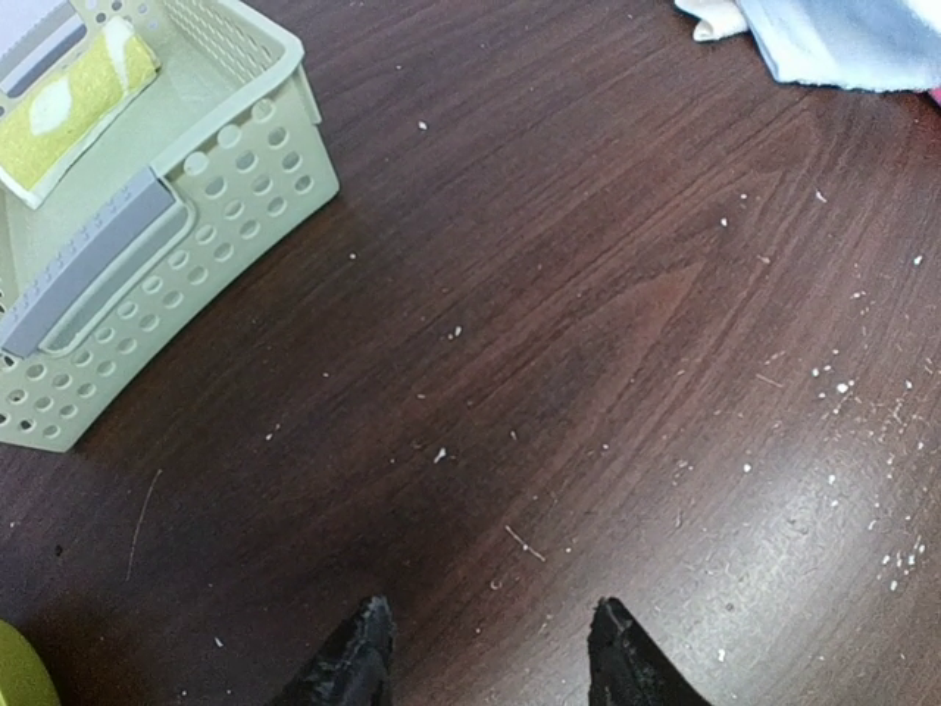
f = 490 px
> If only the right half of the picture were kept, would the part of the lime-green towel @ (125, 62) be cropped out? Format: JSON
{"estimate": "yes"}
> To slide the lime-green towel @ (125, 62) away from the centre of the photo, which side of it should you push on, right or left? Format: JSON
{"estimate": "right"}
